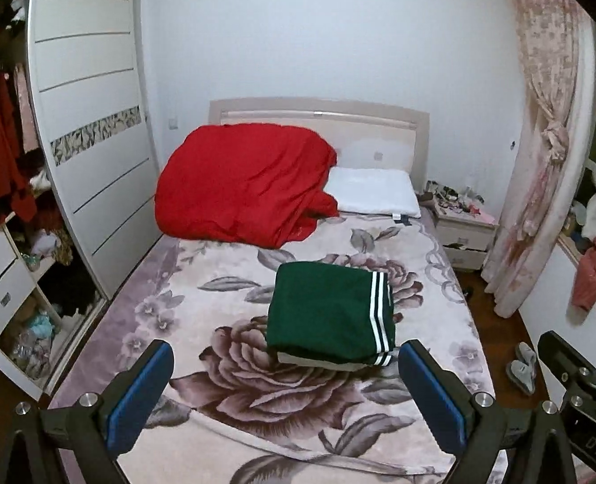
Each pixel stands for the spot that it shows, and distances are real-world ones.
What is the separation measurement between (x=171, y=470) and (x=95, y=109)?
1567 millimetres

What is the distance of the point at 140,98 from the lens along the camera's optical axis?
1356 millimetres

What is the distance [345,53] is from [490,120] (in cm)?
91.3

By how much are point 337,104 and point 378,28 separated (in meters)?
0.518

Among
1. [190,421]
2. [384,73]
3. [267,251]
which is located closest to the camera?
[190,421]

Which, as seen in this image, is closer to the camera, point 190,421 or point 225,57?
point 190,421

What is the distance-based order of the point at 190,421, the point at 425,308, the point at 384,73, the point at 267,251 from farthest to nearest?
the point at 384,73, the point at 267,251, the point at 425,308, the point at 190,421

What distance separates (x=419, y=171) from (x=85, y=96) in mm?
1858

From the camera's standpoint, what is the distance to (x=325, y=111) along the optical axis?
1374mm

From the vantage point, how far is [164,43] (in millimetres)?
1234

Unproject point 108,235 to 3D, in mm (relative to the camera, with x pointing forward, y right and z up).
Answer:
(1335, -1092, 50)

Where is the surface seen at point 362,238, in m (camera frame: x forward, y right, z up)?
(0.946, 0.225, 0.013)

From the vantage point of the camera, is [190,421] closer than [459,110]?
Yes

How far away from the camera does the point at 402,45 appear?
1.124m

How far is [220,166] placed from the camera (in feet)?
3.479

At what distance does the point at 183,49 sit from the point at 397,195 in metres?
1.467

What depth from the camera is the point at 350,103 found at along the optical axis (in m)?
1.333

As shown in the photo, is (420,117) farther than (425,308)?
Yes

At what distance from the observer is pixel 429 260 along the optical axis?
33.61 inches

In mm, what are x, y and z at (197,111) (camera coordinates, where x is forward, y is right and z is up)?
(1504, -605, 815)

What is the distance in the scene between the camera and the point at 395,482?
33.9 cm

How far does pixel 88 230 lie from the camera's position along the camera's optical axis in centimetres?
117.5

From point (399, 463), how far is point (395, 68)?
161.5cm
